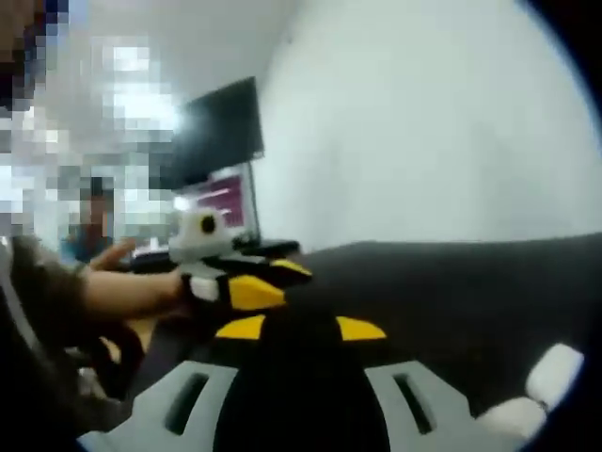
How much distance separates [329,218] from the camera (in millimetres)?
1011

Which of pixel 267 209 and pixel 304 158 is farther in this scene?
pixel 267 209

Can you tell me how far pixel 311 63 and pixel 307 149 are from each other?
534mm

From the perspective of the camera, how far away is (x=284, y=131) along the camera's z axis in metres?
1.283

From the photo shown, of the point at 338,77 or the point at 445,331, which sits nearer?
the point at 445,331

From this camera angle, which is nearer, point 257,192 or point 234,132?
point 234,132

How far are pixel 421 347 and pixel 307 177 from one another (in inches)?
42.73

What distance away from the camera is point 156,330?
0.200m

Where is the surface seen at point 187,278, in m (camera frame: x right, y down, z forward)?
(-0.127, 0.057, 0.191)

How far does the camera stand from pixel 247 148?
65.9 cm

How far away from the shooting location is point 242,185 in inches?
29.28

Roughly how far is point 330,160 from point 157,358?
3.131 ft

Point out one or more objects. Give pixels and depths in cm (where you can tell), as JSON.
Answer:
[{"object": "dark monitor", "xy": [218, 132], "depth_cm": 67.3}, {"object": "black counter", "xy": [470, 292]}]

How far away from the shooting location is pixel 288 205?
1.422 meters

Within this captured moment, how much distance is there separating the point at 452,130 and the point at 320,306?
54.4 centimetres

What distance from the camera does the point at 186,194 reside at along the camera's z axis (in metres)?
0.790

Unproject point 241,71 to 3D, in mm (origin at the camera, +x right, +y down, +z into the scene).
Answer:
(-559, -1443, 1356)

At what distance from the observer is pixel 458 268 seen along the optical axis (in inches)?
10.04
